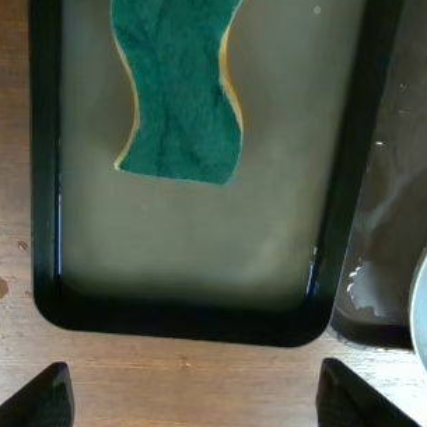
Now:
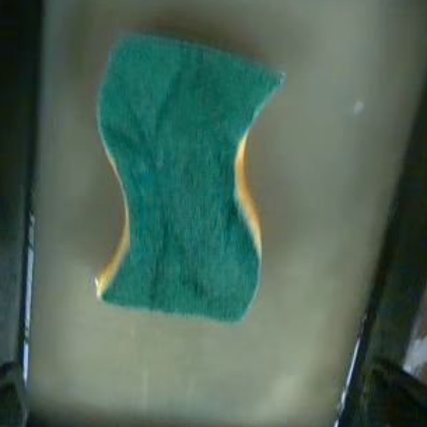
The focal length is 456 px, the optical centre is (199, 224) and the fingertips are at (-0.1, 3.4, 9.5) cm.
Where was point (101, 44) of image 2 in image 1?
out of view
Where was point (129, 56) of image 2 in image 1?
out of view
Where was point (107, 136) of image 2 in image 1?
[118, 35]
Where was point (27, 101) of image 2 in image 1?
[53, 15]
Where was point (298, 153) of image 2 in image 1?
[271, 50]
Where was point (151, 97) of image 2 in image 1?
[152, 2]
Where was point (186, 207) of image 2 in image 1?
[182, 92]
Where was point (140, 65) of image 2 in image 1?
out of view
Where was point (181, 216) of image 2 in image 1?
[178, 99]
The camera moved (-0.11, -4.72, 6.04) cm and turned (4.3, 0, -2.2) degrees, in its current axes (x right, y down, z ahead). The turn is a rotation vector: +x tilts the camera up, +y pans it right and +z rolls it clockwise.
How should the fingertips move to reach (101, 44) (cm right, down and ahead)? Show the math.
In image 1: out of view, so can't triangulate
Depth by eye ≈ 20.5 cm
Right of the camera = (x − centre x) × depth ÷ focal length = (101 − 199) × 20.5 ÷ 456 = -4.4 cm
Down from the camera = (y − centre y) × depth ÷ focal length = (44 − 224) × 20.5 ÷ 456 = -8.1 cm
From the fingertips = (right, down, depth) − fingertips = (-4.4, -8.1, 20.5) − (-0.1, 3.4, 9.5) = (-4.3, -11.5, 11.0) cm
Between the fingers? no
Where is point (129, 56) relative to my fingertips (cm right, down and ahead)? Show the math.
In image 1: out of view, so can't triangulate
Depth by eye ≈ 18.0 cm
Right of the camera = (x − centre x) × depth ÷ focal length = (129 − 199) × 18.0 ÷ 456 = -2.8 cm
Down from the camera = (y − centre y) × depth ÷ focal length = (56 − 224) × 18.0 ÷ 456 = -6.6 cm
From the fingertips = (right, down, depth) − fingertips = (-2.8, -6.6, 18.0) − (-0.1, 3.4, 9.5) = (-2.7, -10.0, 8.5) cm
Between the fingers? no
